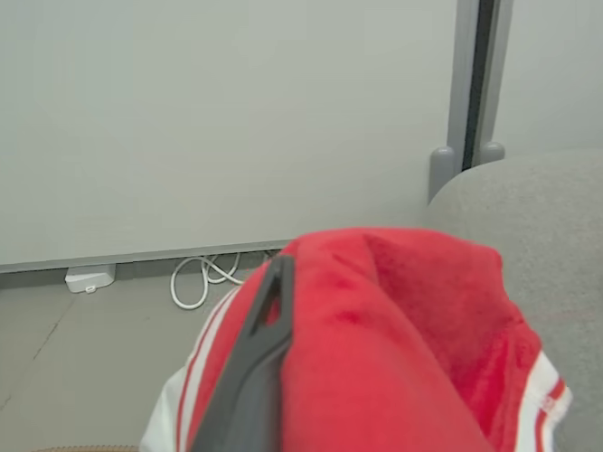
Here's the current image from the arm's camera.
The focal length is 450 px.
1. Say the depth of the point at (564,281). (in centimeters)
Its depth is about 29.8 centimeters.
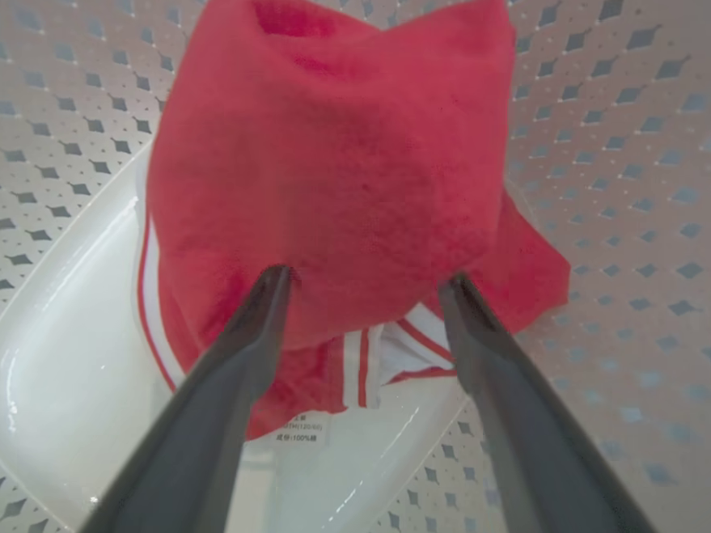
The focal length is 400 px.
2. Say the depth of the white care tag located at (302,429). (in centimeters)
Its depth is about 18.3 centimeters.
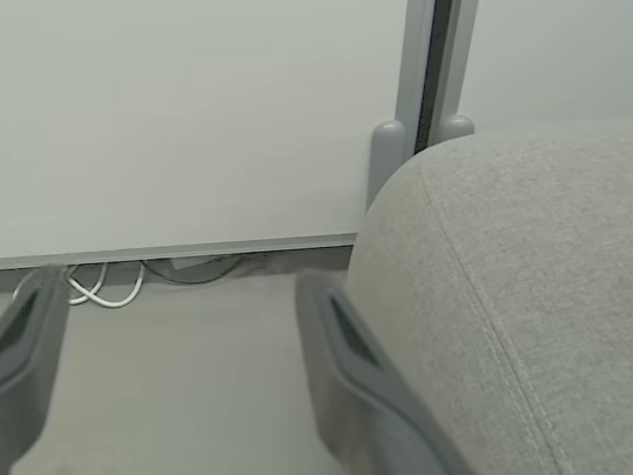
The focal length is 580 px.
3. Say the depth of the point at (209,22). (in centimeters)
Its depth is about 62.2 centimeters.
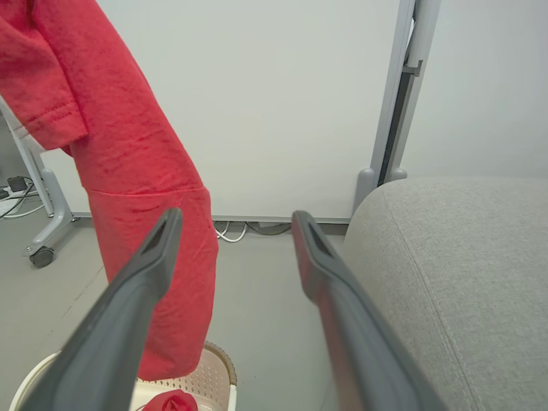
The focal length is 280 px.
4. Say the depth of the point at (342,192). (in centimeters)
Its depth is about 80.5 centimeters.
